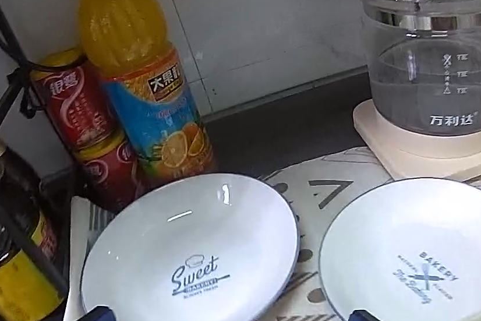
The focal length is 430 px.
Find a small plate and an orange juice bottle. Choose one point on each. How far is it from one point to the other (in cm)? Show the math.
Small plate: at (420, 252), depth ~ 33.1 cm
Orange juice bottle: at (123, 26), depth ~ 34.2 cm
Offset across the image ~ 31.4 cm
Depth offset = 34.2 - 33.1 = 1.1 cm
Distance = sqrt(offset across the image**2 + depth offset**2) = sqrt(31.4**2 + 1.1**2) = 31.4 cm
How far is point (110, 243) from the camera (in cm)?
40.5
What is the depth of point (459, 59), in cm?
30.0
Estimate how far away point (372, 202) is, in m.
0.357
